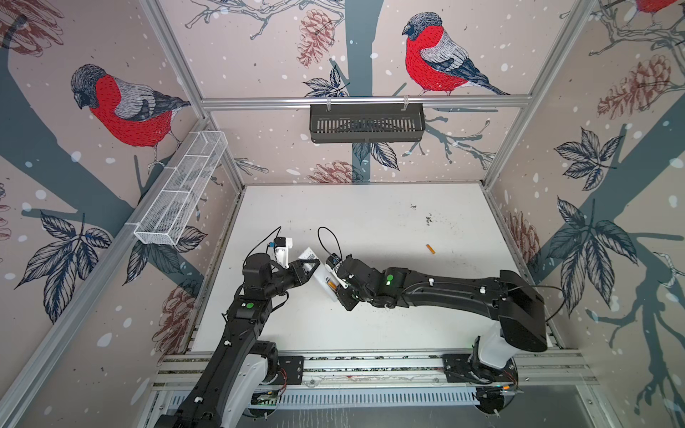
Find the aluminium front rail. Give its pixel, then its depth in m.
(361, 368), 0.759 m
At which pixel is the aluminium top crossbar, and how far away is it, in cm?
(401, 102), 94.2 cm
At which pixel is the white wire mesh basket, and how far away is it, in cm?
(183, 182), 82.7 cm
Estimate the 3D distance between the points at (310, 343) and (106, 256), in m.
0.576
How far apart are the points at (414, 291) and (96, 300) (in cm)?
66.2
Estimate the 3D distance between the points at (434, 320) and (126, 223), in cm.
90.8
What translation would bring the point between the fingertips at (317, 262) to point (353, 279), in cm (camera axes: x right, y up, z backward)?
10.7, 0.6, 20.3
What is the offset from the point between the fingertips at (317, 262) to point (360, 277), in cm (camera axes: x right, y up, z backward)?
12.4, 0.9, 20.1
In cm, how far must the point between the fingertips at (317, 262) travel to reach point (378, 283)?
24.5
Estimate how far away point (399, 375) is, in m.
0.739
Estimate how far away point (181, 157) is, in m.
0.831
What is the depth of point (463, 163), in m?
1.205
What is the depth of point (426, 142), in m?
1.139
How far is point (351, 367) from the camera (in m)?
0.763
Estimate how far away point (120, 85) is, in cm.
66.4
